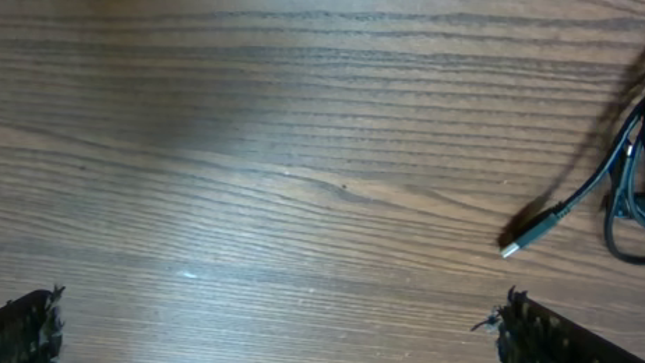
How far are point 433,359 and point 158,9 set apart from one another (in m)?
0.305

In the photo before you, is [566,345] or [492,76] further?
[492,76]

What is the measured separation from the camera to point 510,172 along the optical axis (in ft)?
0.940

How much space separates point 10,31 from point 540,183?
30.8 centimetres

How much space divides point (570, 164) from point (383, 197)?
11.9 centimetres

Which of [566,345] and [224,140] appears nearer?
[566,345]

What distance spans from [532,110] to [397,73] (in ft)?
0.285

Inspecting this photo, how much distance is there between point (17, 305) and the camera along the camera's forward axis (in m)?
0.080

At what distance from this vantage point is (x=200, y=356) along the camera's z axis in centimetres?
31.1

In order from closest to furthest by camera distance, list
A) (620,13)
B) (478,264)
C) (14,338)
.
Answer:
(14,338) < (620,13) < (478,264)

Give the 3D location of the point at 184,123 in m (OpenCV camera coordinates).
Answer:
(-0.073, -0.031, 0.234)

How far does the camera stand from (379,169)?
26.9 cm

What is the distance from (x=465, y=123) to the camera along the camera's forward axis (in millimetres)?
265

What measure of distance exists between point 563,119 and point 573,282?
0.131m

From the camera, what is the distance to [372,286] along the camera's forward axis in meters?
0.309

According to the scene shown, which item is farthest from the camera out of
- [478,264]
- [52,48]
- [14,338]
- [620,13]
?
[478,264]

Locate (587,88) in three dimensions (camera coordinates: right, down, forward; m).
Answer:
(0.151, -0.054, 0.269)

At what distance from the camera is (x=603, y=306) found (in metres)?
0.357

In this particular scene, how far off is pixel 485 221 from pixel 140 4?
239 millimetres

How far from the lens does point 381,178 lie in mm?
271

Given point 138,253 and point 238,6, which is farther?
point 138,253

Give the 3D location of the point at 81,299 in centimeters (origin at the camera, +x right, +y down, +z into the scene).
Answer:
(-14.9, 7.3, 27.3)

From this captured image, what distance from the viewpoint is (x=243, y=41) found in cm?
22.1
